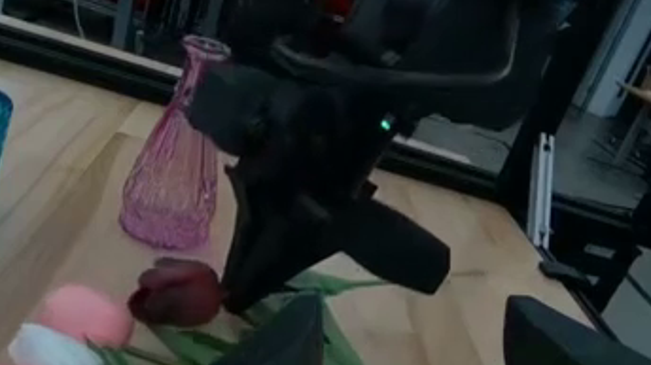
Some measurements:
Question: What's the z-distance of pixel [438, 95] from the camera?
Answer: 260 millimetres

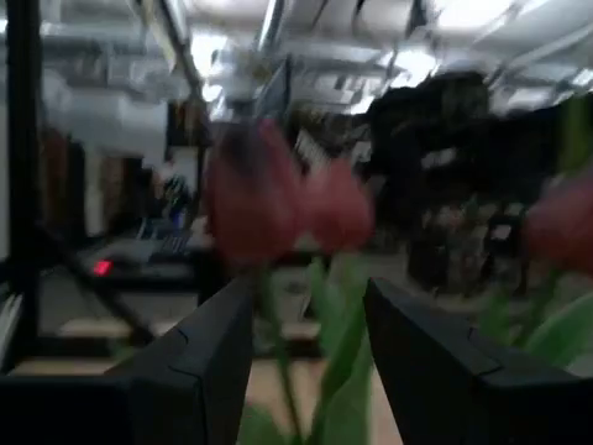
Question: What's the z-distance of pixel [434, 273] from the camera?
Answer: 4640 millimetres

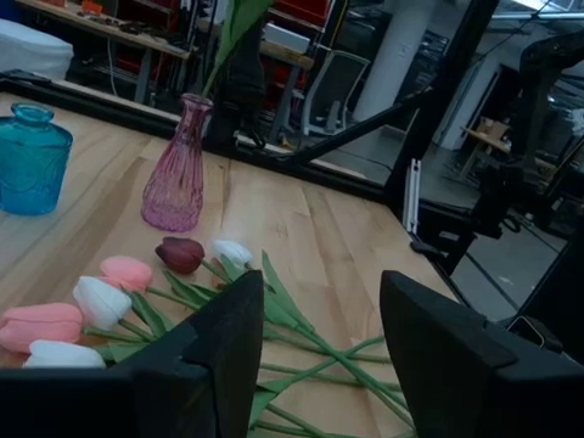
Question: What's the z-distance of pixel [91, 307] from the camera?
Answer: 272 millimetres

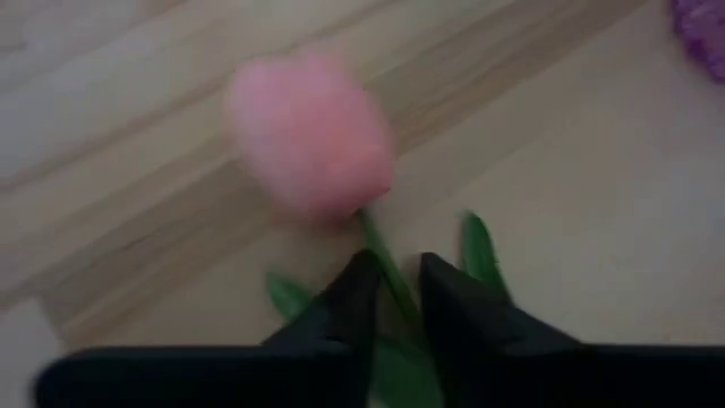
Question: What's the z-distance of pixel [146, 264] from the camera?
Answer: 98 millimetres

